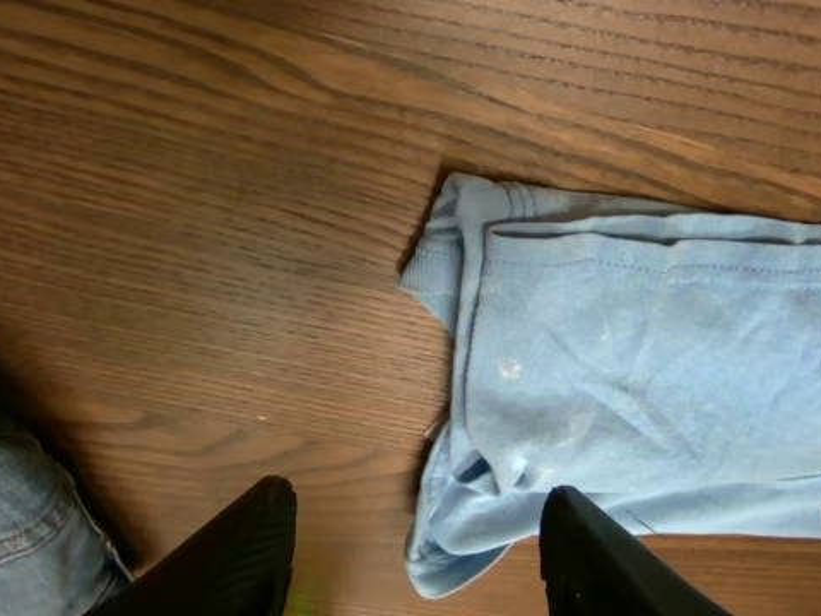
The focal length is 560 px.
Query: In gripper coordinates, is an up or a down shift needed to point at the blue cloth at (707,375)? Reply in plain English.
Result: To aim directly at the blue cloth at (707,375), the end effector must shift, in its own frame, down.
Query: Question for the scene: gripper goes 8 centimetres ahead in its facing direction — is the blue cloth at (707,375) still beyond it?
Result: yep
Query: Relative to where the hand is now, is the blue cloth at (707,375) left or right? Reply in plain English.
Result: The blue cloth at (707,375) is positioned to the gripper's right.
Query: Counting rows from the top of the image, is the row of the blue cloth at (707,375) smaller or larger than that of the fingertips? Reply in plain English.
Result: The row number is smaller for the blue cloth at (707,375).
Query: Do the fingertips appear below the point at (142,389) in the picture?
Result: Yep.
